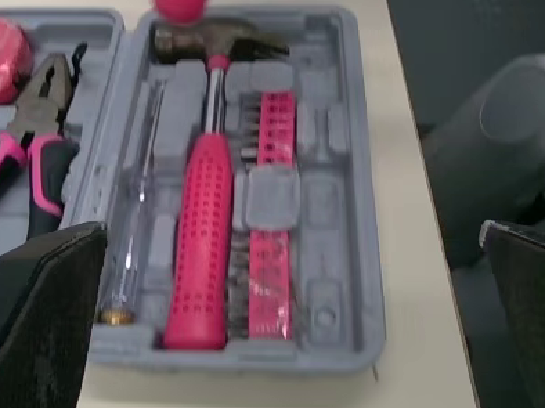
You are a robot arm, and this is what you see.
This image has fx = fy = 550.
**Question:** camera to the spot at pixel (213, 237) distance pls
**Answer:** around 22.3 cm

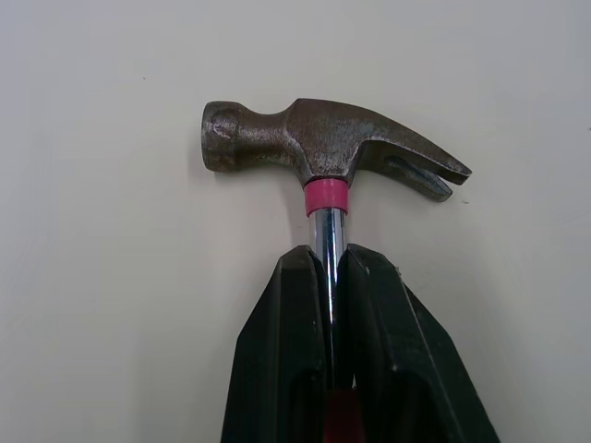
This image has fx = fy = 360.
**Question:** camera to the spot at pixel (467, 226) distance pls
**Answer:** around 10.8 cm

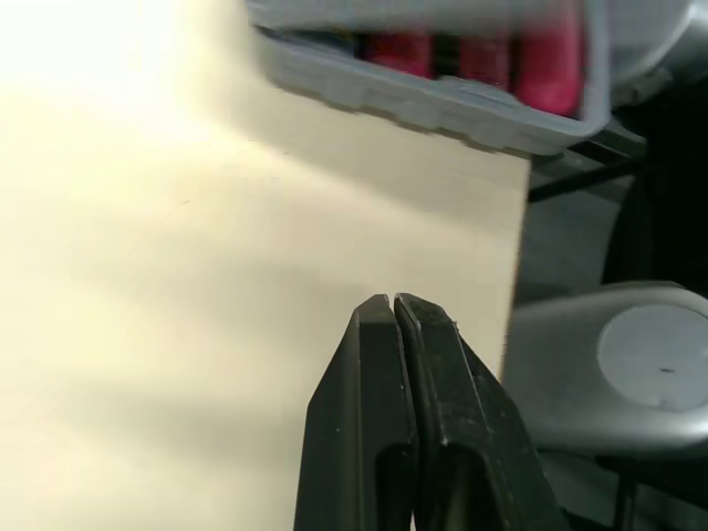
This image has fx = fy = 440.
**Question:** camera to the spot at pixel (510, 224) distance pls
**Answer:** around 15.3 cm

